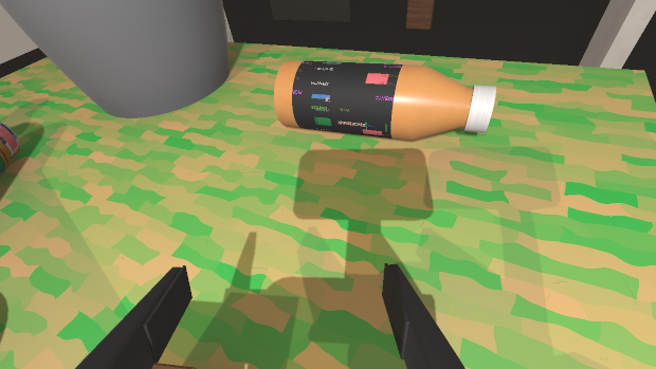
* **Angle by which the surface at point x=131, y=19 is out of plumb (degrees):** 6
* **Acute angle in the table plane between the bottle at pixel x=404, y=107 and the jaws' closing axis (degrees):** 21
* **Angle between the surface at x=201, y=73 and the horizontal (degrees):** 77
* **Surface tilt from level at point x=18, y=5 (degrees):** 88
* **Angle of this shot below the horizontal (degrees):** 43
